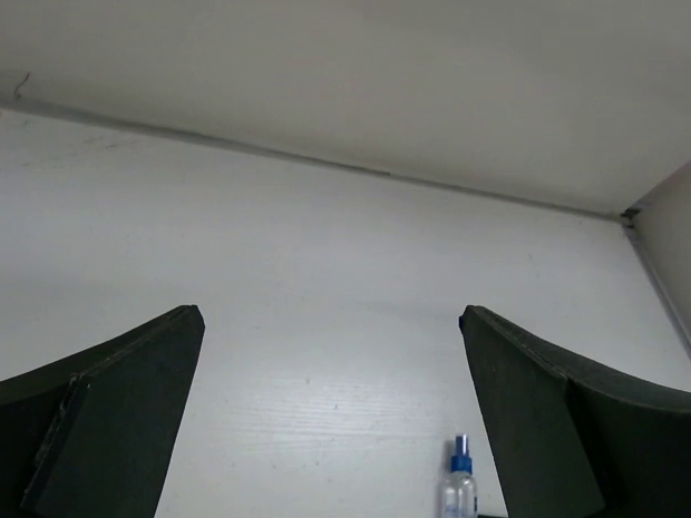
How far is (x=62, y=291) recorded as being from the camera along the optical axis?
17.51 inches

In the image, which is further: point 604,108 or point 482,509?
point 604,108

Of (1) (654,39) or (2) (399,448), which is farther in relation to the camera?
(1) (654,39)

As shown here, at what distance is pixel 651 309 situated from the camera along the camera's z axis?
73.9 centimetres

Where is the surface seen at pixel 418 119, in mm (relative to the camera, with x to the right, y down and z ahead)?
(106, -203, 637)

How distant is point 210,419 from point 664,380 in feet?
2.18

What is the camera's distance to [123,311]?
45.4 cm

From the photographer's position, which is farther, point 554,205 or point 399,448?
point 554,205

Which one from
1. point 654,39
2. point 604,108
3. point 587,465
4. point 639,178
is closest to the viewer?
point 587,465

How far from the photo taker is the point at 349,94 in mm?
594

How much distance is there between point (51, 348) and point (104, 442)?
15.66 inches

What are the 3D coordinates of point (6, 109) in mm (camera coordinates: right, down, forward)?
(-425, -187, 547)

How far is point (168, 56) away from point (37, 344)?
361 mm

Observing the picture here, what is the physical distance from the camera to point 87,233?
48.9 cm

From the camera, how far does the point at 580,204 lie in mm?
828

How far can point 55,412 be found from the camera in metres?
0.08

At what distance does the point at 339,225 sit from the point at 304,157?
0.435 ft

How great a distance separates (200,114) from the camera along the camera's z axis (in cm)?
60.7

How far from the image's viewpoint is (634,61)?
0.58m

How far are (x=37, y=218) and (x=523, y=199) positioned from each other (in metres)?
0.73

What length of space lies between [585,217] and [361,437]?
0.63m

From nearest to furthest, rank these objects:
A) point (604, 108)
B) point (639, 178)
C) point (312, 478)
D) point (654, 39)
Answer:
1. point (312, 478)
2. point (654, 39)
3. point (604, 108)
4. point (639, 178)

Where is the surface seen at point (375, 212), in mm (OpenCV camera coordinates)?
(44, -70, 652)
